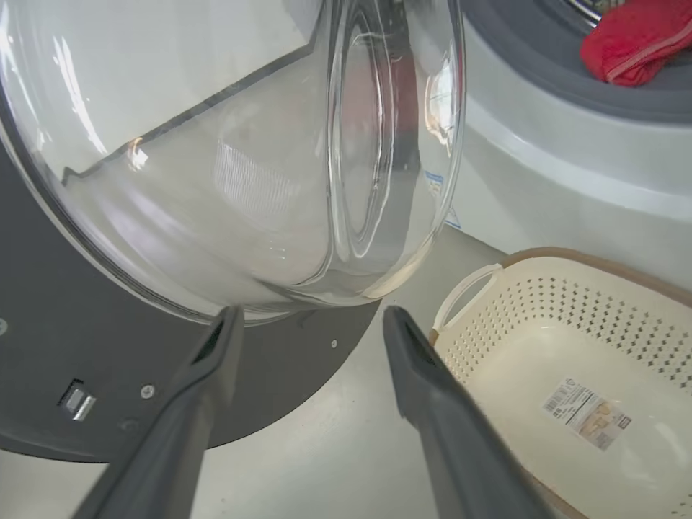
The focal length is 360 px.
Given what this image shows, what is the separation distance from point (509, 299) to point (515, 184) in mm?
142

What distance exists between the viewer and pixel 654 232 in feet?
1.113

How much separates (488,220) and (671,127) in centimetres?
25.3

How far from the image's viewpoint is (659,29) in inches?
10.91

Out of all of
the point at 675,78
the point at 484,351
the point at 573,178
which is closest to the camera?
the point at 675,78

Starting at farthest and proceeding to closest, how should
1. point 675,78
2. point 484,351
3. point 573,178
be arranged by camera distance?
point 484,351, point 573,178, point 675,78

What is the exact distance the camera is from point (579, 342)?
19.37 inches

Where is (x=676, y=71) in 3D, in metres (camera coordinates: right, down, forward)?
(0.256, -0.146, 0.288)

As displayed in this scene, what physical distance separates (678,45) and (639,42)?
0.088 feet

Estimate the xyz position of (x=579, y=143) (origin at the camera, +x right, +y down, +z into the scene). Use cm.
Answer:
(21.1, -10.6, 34.2)

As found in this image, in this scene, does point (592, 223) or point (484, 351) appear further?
point (484, 351)

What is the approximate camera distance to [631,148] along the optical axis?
31.0 centimetres

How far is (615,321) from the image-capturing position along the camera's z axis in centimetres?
43.0

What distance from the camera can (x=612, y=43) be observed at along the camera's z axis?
11.99 inches

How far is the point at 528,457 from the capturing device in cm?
45.9

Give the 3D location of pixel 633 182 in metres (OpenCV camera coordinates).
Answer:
(0.248, -0.067, 0.328)

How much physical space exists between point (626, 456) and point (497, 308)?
214 mm

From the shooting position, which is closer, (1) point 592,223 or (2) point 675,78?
(2) point 675,78

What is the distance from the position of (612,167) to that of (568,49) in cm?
12.3

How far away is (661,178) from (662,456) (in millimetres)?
320

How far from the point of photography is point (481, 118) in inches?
15.90

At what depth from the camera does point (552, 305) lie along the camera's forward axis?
47.3cm
